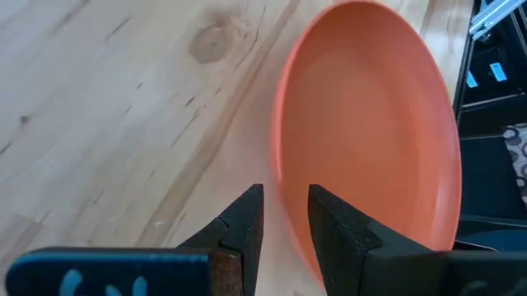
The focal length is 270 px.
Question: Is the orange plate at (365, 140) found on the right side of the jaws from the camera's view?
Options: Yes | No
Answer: Yes

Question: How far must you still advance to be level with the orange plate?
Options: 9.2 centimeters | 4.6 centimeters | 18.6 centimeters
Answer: 9.2 centimeters

